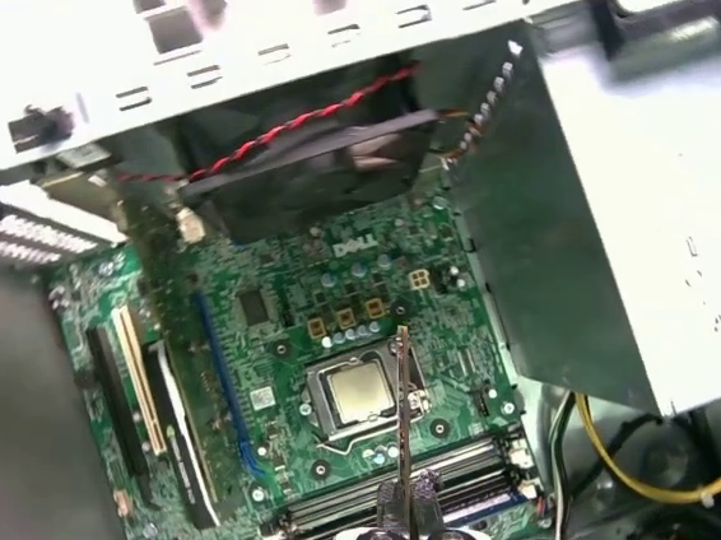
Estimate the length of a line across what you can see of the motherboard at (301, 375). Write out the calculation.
Physical span: about 24.9 cm
Opposite edges: (87, 408), (499, 346)
Span in pixels = sqrt((499 - 87)^2 + (408 - 346)^2) = 417 px
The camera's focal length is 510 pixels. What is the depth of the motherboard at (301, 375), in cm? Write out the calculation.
Distance = focal length * physical span / span in pixels = 510 * 24.9 / 417 = 30.5 cm
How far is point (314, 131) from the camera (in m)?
0.16
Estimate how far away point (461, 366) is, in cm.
30.8
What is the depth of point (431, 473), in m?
0.30
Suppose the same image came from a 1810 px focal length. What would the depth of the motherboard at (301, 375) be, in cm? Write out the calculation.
Distance = focal length * physical span / span in pixels = 1810 * 24.9 / 417 = 108.1 cm
